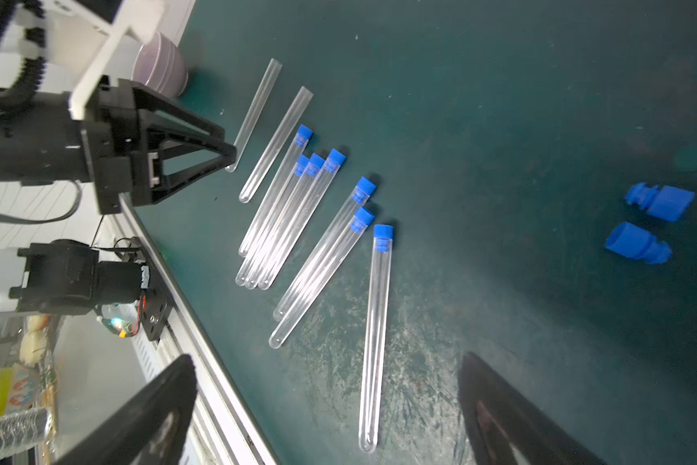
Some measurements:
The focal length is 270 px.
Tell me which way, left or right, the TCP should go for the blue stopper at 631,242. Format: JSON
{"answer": "right"}
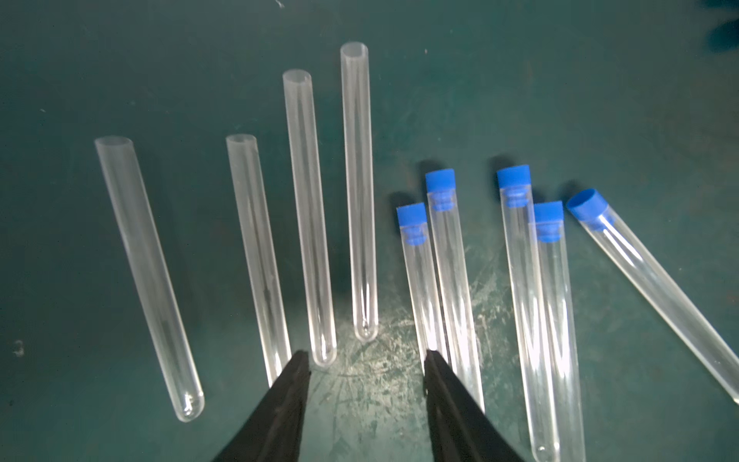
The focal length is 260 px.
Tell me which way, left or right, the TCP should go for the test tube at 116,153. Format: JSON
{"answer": "left"}
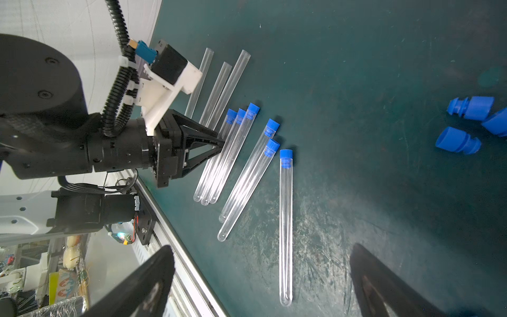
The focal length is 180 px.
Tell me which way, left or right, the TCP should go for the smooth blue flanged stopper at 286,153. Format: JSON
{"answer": "right"}
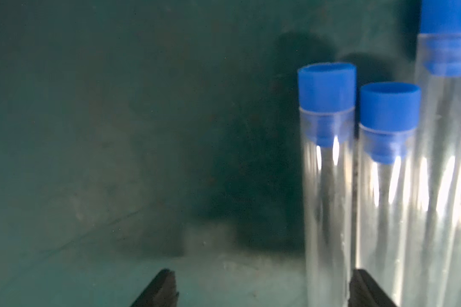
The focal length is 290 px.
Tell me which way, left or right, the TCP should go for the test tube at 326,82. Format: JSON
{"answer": "right"}
